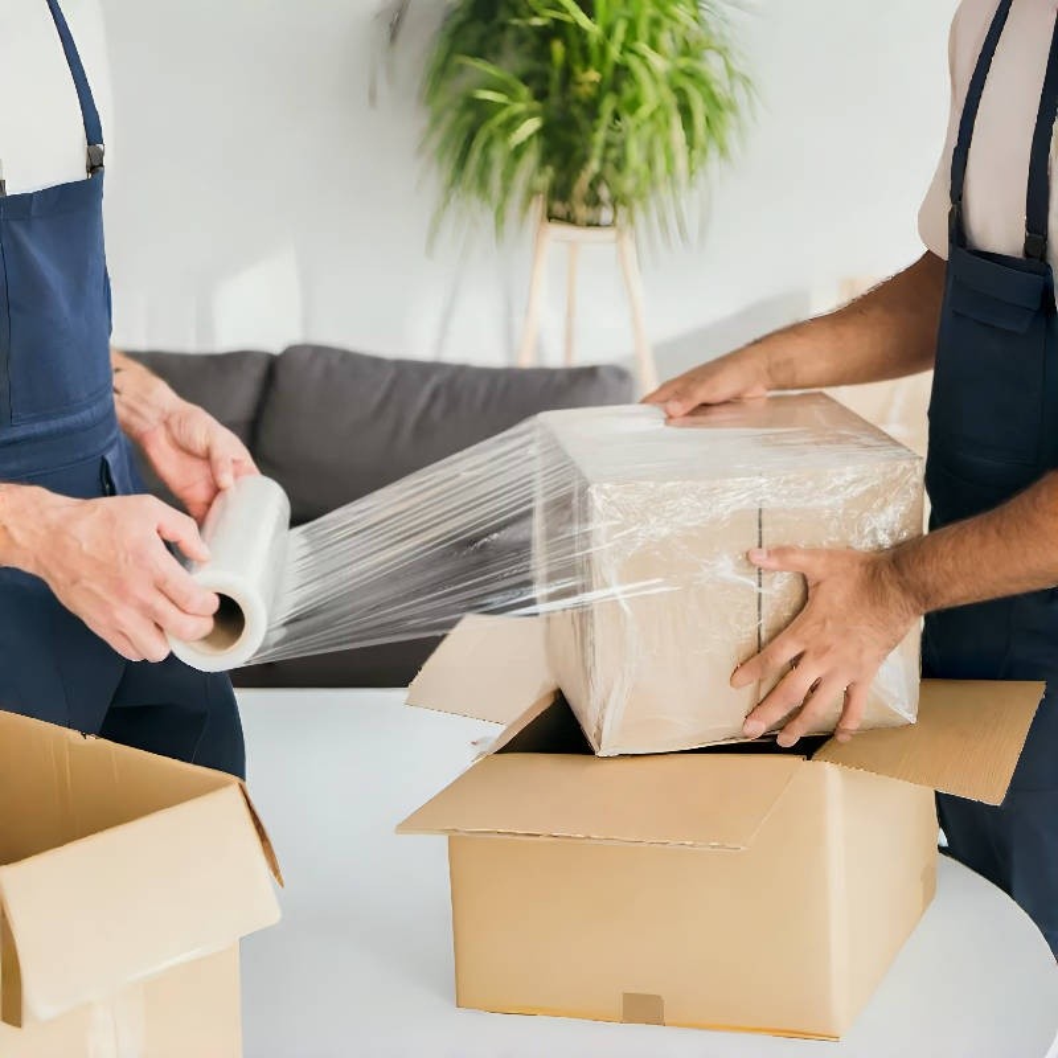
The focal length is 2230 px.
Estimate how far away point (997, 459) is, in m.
2.03
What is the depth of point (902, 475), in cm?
174.3
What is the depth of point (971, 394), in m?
2.04
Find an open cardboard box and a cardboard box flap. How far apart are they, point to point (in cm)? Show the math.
Open cardboard box: pixel (689, 851), depth ~ 163.6 cm
Cardboard box flap: pixel (611, 800), depth ~ 164.3 cm
Offset across the image ~ 6.7 cm
Depth offset = 164.3 - 163.6 = 0.7 cm
Distance = sqrt(offset across the image**2 + depth offset**2) = sqrt(6.7**2 + 0.7**2) = 6.7 cm
